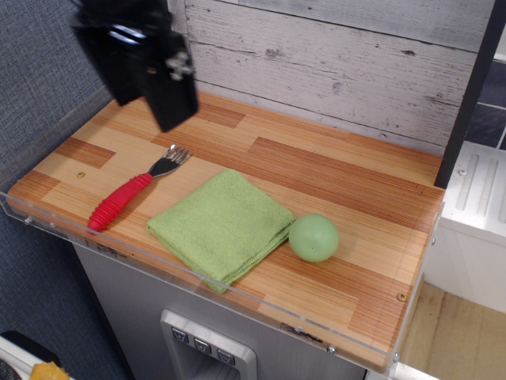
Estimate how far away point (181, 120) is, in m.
0.272
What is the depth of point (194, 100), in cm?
26.9
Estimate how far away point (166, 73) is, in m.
0.238
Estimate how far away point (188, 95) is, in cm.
26.8
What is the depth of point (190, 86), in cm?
26.3
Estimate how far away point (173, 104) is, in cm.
26.4
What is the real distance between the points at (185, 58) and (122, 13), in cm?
4.0
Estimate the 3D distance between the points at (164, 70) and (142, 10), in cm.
3.0
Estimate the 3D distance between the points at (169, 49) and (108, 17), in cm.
3.8
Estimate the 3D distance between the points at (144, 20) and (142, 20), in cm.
0.1
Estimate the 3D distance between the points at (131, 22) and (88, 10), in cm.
4.1
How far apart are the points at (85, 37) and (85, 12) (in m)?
0.024
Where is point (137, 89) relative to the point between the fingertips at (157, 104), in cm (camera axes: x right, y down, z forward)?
-1.6, -1.3, 1.6
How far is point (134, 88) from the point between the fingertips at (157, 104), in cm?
2.6
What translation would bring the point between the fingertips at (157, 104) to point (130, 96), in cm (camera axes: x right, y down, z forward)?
-2.0, -0.8, 1.4
